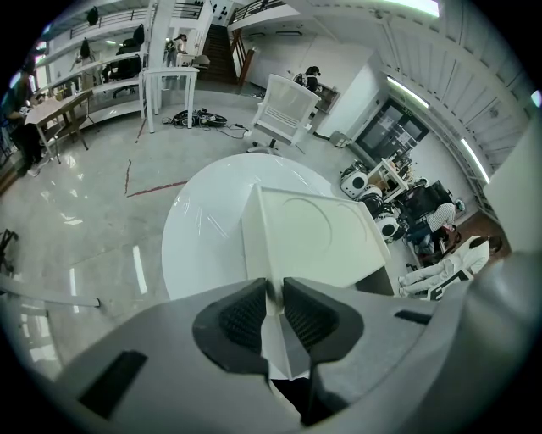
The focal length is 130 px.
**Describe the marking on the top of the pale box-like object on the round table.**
A large circular outline

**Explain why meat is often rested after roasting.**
Resting helps the meat hold on to more of its juices when it is sliced.

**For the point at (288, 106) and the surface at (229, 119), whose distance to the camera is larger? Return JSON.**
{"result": "surface at (229, 119)"}

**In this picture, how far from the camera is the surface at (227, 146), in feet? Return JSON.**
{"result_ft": 4.7}

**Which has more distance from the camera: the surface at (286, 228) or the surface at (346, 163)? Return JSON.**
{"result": "surface at (346, 163)"}

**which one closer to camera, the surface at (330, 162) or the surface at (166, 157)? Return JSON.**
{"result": "surface at (166, 157)"}

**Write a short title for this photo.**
Gripper Above a Round White Table

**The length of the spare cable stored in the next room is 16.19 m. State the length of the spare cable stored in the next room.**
16.19 m

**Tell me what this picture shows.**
A fisheye view from a gripper shows a pale box-like object on a round white table in a large workshop-like room with desks, chairs, people and a staircase.

